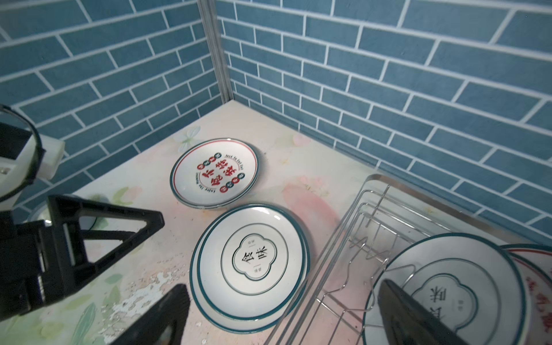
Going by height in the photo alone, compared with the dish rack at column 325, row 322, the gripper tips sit higher.
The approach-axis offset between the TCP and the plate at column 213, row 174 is 35.9 cm.
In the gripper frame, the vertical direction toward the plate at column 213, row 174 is down.
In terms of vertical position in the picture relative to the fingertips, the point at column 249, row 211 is further up.
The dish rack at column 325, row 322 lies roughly 25.7 cm from the fingertips.
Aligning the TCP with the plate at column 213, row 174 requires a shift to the left.
